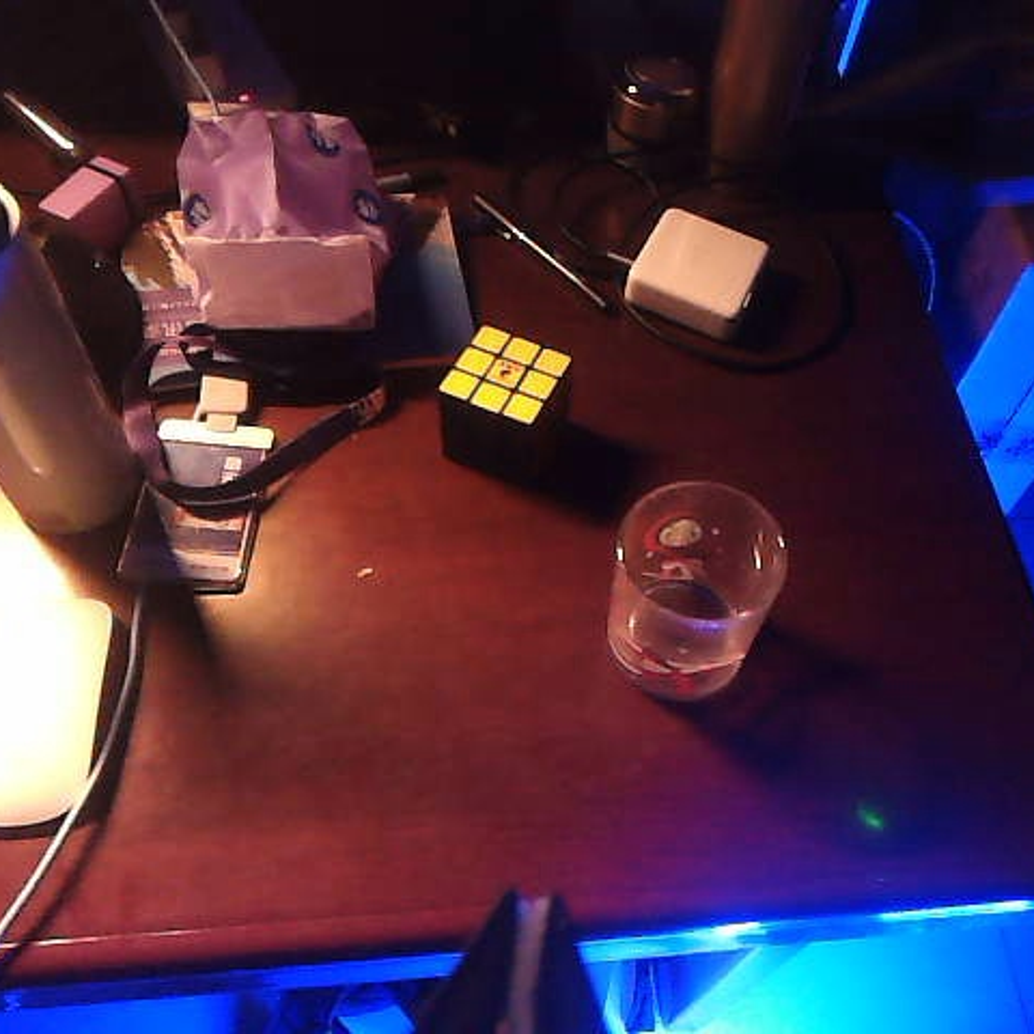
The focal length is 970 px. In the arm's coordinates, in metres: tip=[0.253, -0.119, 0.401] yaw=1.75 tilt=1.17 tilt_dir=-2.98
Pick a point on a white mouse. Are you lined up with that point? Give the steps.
White mouse: at (31, 705)
Where the gripper would land, going straight down: below the picture
Error right in the picture ~ -0.248 m
Error up in the picture ~ 0.178 m
Picture right, in the arm's axes = (cos(yaw), sin(yaw)) = (cos(1.75), sin(1.75)) = (-0.178, 0.984)
Picture up, in the arm's axes = (-sin(yaw), cos(yaw)) = (-0.984, -0.178)
Move = error right * picture right + error up * picture up = -0.248 * (-0.178, 0.984) + 0.178 * (-0.984, -0.178) = (-0.131, -0.276) m
Goal = tip + move = (0.253, -0.119) + (-0.131, -0.276) = (0.122, -0.395) m
Distance to move = sqrt((-0.131)**2 + (-0.276)**2) = 0.306 m
Lined up (within 0.02 m)? 0.306 >= 0.02, so no
